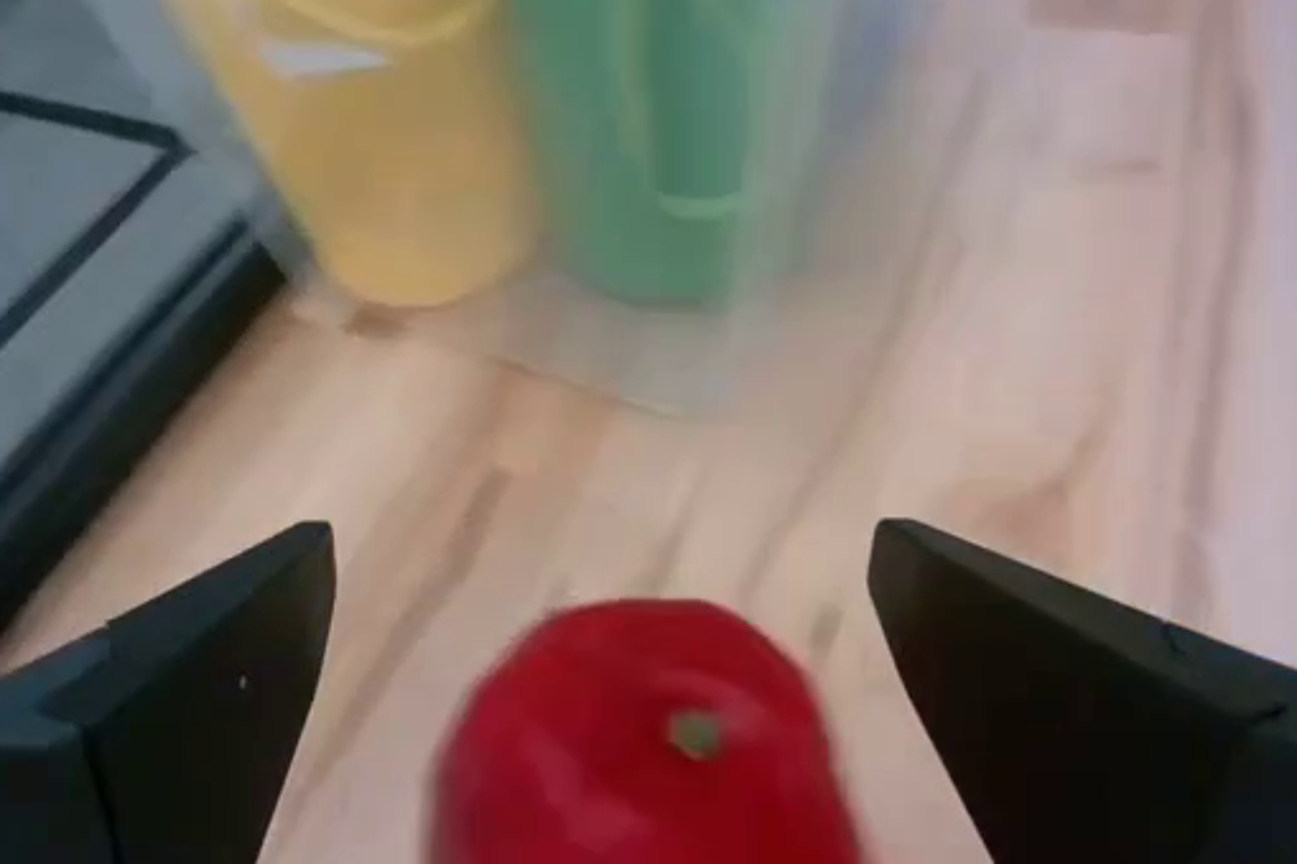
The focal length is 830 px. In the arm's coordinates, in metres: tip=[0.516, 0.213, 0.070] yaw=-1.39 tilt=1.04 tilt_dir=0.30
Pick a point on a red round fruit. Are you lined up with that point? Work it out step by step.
Red round fruit: at (653, 742)
Where the gripper would land, going straight down: (637, 620)
Offset right in the image: about 0.002 m
Offset up in the image: about -0.020 m
Image right, in the arm's axes = (cos(yaw), sin(yaw)) = (cos(-1.39), sin(-1.39)) = (0.180, -0.984)
Image up, in the arm's axes = (-sin(yaw), cos(yaw)) = (0.984, 0.180)
Move = offset right * image right + offset up * image up = 0.002 * (0.180, -0.984) + (-0.020) * (0.984, 0.180) = (-0.019, -0.006) m
Goal = tip + move = (0.516, 0.213) + (-0.019, -0.006) = (0.497, 0.207) m
Length of the move = sqrt((-0.019)^2 + (-0.006)^2) = 0.01992 m
Lined up (within 0.02 m)? 0.01992 < 0.02, so yes
